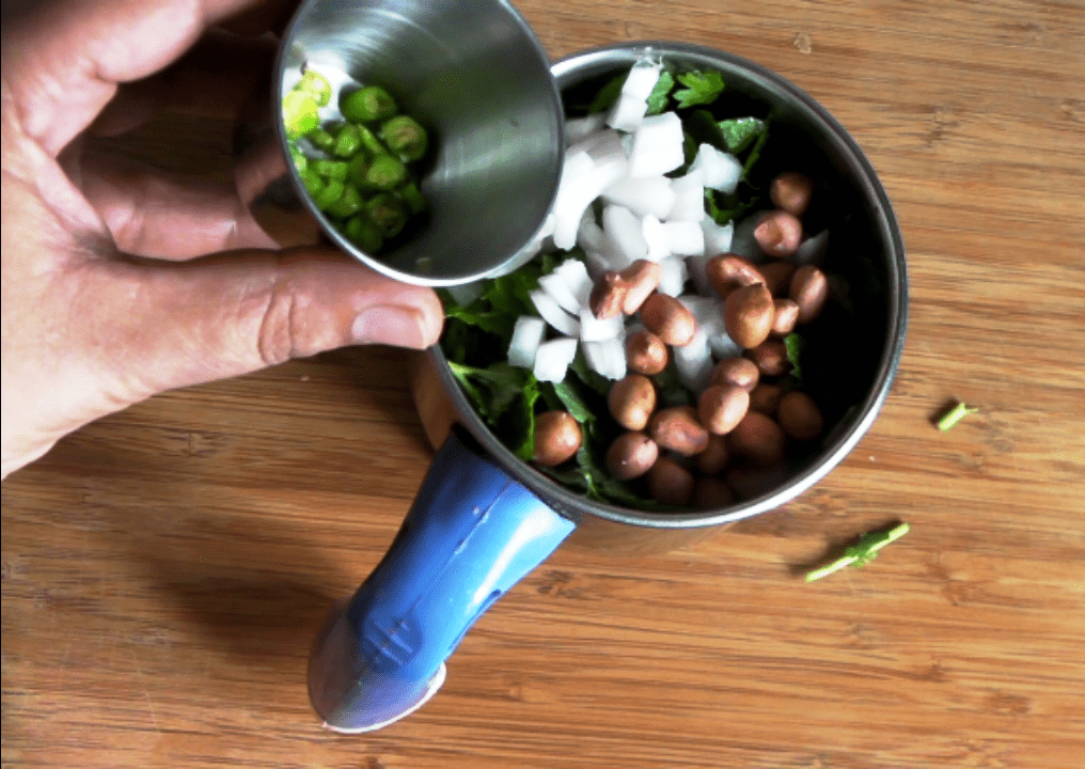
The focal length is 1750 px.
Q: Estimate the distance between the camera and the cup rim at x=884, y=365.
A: Roughly 33.8 cm
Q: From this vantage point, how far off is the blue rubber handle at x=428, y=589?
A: Roughly 33.7 cm
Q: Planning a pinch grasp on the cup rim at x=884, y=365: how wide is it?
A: Roughly 8.8 cm
